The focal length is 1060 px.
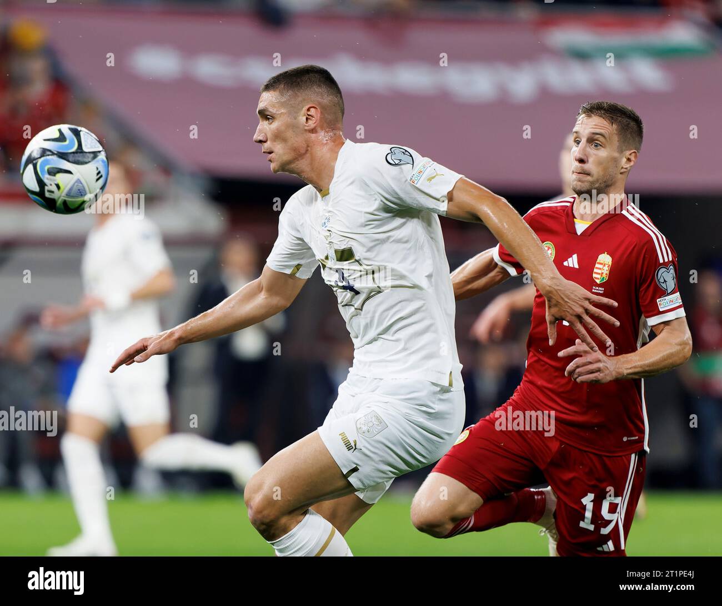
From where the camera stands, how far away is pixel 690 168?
1105 centimetres

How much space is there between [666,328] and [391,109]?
23.6 feet

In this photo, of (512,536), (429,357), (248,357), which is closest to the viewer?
(429,357)

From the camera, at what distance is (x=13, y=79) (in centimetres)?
1241

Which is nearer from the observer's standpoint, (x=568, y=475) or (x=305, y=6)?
(x=568, y=475)

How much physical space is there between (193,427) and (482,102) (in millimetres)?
4721

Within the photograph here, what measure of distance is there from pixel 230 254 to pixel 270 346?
1107 millimetres

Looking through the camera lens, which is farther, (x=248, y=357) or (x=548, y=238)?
(x=248, y=357)

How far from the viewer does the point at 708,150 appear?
439 inches

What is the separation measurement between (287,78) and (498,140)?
6.98 m

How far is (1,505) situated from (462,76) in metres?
6.50

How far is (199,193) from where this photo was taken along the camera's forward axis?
11.8 metres

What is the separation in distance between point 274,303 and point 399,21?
7659 mm

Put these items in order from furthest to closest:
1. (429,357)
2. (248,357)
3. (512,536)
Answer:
(248,357) → (512,536) → (429,357)

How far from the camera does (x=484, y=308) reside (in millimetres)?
12359

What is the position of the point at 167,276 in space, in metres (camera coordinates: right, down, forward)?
(-1.34, -0.19, 7.31)

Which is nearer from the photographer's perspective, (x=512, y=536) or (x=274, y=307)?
(x=274, y=307)

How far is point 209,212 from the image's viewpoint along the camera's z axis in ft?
40.2

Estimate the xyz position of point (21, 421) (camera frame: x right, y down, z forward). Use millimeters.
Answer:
(-3440, 1203, 10711)

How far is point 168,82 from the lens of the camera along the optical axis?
11250mm

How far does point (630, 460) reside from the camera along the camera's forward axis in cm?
481

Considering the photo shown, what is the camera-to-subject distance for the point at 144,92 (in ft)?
36.6

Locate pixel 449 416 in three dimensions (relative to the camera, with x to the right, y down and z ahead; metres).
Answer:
(0.38, 0.48, 4.52)
